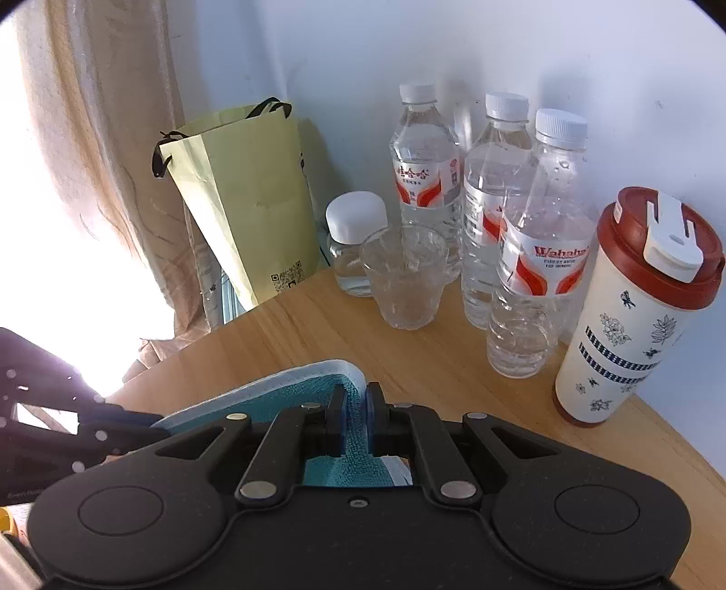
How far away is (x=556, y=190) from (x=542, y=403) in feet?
0.66

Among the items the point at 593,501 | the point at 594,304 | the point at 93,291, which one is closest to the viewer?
the point at 593,501

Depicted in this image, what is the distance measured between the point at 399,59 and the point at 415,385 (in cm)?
35.8

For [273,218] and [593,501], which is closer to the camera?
[593,501]

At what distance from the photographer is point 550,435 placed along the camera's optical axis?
266 millimetres

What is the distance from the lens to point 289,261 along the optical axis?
567mm

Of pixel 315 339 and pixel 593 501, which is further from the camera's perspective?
pixel 315 339

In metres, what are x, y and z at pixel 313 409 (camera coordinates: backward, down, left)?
(-0.098, 0.030, 0.018)

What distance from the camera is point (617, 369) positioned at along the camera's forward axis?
18.9 cm

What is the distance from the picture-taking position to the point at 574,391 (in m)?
0.24

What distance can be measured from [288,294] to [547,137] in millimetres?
374

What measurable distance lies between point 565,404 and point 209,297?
37.14 inches

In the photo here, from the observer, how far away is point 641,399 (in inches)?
9.67

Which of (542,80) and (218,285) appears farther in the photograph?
(218,285)

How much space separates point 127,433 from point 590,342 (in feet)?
1.18

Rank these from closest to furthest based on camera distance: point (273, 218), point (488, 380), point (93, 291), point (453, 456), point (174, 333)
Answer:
point (453, 456)
point (488, 380)
point (273, 218)
point (93, 291)
point (174, 333)

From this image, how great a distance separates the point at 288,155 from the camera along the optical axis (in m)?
0.48

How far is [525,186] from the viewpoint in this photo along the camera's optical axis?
222 mm

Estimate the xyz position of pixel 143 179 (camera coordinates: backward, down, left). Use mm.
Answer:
(-715, -358, 627)

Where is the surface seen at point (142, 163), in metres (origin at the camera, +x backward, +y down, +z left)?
(-0.697, -0.400, 0.625)

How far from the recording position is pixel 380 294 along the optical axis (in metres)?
0.34

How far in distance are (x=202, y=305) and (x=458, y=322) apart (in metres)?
0.99

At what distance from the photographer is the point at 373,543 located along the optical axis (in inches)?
1.72
